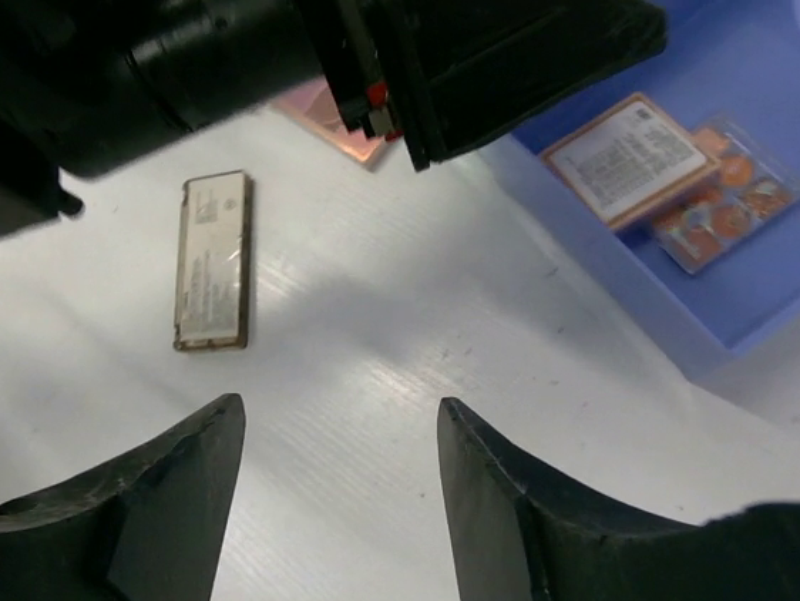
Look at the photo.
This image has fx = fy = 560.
> What size is the brown palette along its longest edge, in centimeters? Just the number.
12.8
> Tell me the distance between the camera and the brown palette. [centimeters] Just the number.
39.0
